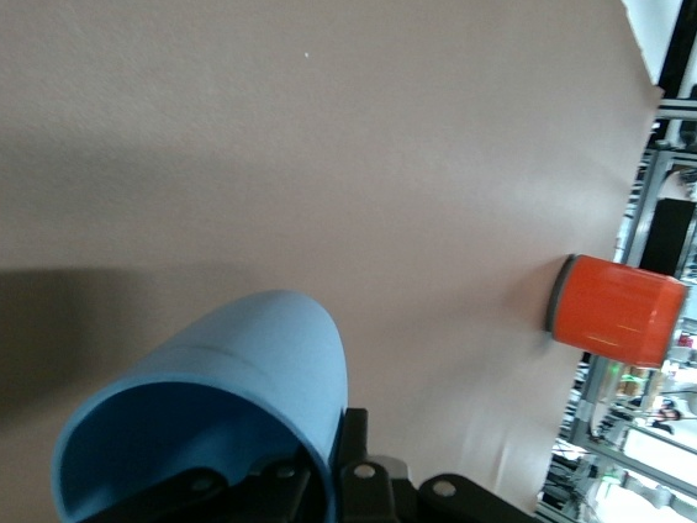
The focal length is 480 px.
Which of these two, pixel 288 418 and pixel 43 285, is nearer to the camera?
pixel 288 418

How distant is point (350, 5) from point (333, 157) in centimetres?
9.6

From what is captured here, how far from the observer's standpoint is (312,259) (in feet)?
1.130

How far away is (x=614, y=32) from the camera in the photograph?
0.790 meters

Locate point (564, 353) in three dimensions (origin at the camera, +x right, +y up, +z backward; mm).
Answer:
(535, -228, -1156)

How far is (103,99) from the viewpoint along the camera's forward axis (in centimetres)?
21.1

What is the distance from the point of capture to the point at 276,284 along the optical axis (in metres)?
0.323

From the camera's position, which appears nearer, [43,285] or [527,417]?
[43,285]

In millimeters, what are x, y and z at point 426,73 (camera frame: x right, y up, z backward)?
(64, 155, -394)

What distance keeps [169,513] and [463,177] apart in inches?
17.55

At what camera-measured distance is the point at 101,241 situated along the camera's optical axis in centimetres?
22.6

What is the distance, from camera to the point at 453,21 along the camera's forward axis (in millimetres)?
407

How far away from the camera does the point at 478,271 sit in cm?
59.1

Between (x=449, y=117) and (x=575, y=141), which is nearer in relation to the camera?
(x=449, y=117)

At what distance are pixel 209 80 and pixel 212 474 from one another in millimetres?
198

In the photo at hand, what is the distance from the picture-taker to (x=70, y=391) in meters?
0.232

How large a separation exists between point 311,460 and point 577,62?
734 mm
